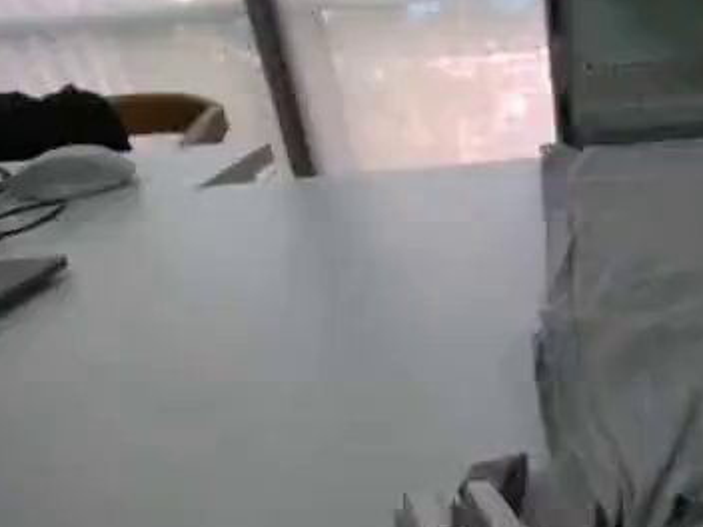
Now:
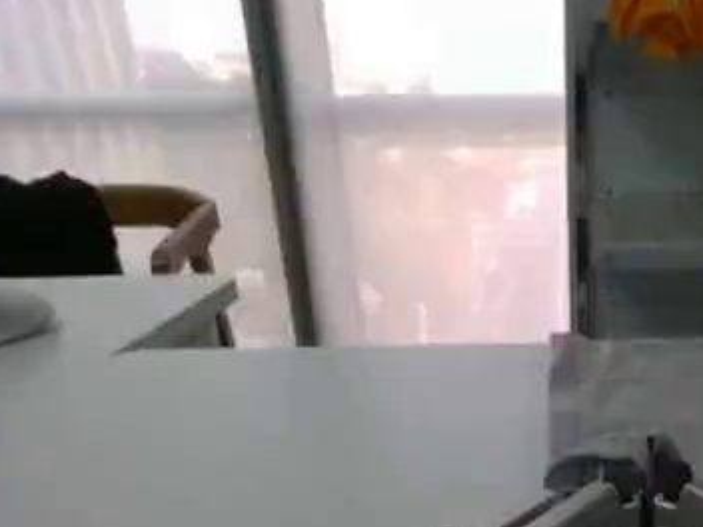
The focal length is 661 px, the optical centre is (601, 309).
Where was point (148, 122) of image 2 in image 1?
[140, 31]
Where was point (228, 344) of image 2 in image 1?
hidden
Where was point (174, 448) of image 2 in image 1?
[267, 228]
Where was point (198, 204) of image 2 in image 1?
[205, 107]
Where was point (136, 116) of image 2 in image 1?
[127, 26]
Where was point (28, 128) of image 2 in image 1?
[24, 44]
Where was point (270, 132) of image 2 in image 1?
[259, 33]
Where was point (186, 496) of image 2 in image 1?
[287, 247]
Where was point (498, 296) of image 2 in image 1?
hidden
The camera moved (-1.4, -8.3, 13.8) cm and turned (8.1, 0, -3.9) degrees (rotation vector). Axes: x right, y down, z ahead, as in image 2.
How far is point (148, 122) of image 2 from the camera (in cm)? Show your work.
Match in image 1: (140, 31)
Lens distortion: small
Corrected for the turn = (140, 31) rotated by (-8.1, 0, 3.9) degrees = (179, 107)
Disparity in x = 179 - 148 = 31 px
Pixels from centre = 179 - 601 = -422 px
Depth = (focal length * move right - pixels from centre * move ahead) / disparity = (661 * (-1.4) - (-422) * 13.8) / 31 = (-925.4 - (-5823.6)) / 31 = 4898.2 / 31 = 158.0 cm
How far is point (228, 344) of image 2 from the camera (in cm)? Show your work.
Match in image 1: hidden, so can't triangulate
Estimated depth ≈ 138.9 cm
